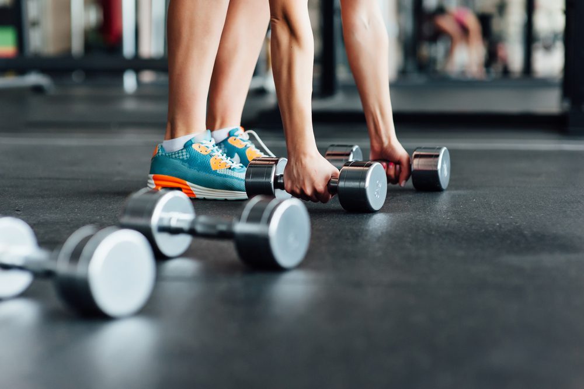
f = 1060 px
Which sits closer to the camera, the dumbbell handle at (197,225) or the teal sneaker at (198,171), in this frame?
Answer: the dumbbell handle
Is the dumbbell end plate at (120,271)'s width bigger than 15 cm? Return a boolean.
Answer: false
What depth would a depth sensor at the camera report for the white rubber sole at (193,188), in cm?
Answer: approximately 199 cm
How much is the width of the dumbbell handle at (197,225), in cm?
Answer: approximately 3 cm
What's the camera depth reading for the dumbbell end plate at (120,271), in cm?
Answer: approximately 128 cm
